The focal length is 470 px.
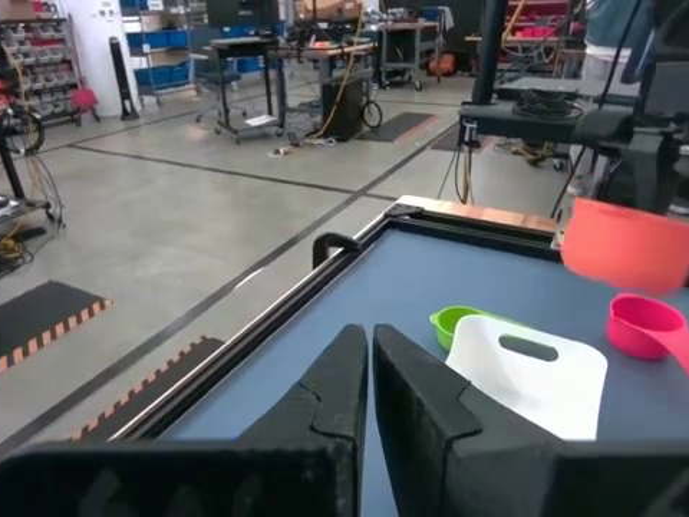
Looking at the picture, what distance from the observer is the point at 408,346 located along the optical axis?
93 mm

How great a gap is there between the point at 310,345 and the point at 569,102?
3.066ft

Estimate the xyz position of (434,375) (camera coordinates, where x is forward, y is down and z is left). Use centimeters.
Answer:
(7.8, 1.9, -1.5)

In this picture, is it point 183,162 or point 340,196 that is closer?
point 340,196

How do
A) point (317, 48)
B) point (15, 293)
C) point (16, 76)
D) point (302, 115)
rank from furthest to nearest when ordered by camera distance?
1. point (302, 115)
2. point (317, 48)
3. point (16, 76)
4. point (15, 293)

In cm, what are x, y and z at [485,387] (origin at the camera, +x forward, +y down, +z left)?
(47.5, 13.0, -14.3)

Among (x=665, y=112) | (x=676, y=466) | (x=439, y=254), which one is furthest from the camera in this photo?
(x=439, y=254)

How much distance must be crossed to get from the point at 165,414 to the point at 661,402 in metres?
0.518

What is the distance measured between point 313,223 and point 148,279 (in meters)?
1.218

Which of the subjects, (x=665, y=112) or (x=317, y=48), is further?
(x=317, y=48)

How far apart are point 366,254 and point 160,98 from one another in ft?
26.001

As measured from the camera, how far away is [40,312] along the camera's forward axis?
2374 millimetres

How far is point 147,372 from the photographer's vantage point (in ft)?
6.422

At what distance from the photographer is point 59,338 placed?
2170 millimetres

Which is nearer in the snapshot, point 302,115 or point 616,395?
point 616,395

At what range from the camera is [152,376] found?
6.328 ft

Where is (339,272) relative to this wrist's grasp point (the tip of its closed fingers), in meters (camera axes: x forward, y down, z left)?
(0.640, 0.002, 0.015)

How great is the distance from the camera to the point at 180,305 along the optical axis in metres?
2.433

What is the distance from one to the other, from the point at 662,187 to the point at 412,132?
552.3 centimetres

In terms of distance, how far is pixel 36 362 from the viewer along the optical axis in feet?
6.616

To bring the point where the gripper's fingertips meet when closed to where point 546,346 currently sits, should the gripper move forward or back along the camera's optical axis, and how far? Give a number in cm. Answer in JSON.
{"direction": "forward", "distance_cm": 36.1}

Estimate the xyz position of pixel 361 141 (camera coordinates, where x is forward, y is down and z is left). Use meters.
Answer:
(5.341, -1.337, -0.182)

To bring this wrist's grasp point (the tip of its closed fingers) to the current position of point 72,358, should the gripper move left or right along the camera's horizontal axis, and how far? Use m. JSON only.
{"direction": "left", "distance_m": 1.235}

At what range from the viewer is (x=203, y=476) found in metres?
0.035

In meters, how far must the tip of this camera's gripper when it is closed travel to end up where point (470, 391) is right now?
0.040

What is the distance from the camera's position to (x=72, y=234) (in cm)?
328.9

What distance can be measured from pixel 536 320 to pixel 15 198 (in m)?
3.981
